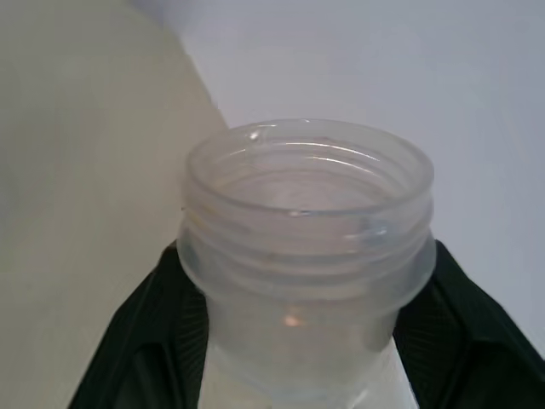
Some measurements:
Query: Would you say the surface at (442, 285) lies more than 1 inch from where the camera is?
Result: yes
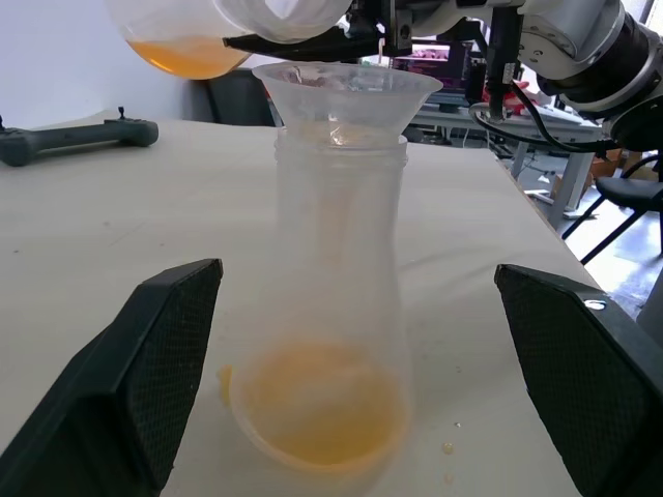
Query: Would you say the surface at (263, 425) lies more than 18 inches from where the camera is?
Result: no
